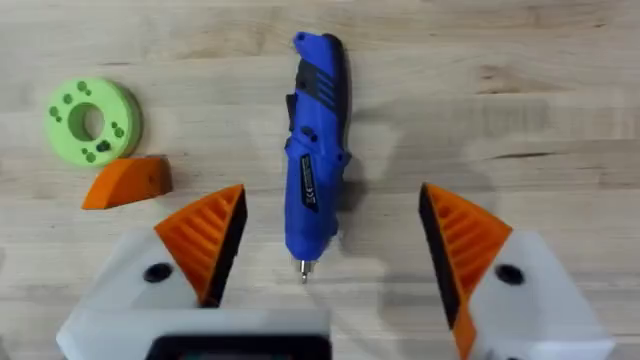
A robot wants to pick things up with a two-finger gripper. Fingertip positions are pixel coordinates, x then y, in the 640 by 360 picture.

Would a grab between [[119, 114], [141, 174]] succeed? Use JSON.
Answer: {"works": false, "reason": "finger_hits_object"}

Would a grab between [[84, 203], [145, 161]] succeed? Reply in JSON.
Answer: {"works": true}

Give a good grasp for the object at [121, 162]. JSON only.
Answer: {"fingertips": [[110, 153], [133, 214]]}

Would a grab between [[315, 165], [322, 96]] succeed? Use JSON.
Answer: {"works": false, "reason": "too_narrow"}

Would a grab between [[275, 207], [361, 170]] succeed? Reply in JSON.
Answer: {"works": true}

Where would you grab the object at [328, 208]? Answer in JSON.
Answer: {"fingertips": [[277, 147], [361, 147]]}

